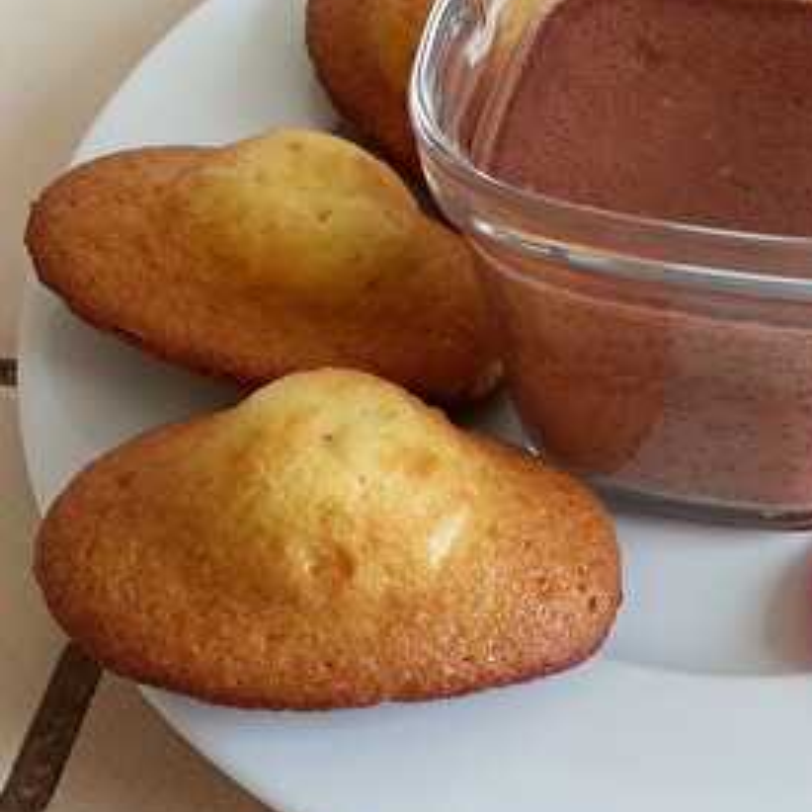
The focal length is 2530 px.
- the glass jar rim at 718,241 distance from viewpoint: 12.6 in
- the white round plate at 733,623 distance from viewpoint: 13.6 in
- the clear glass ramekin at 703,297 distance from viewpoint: 13.0 in
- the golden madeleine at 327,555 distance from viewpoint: 12.5 in
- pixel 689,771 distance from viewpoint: 12.5 in
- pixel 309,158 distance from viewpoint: 14.3 in
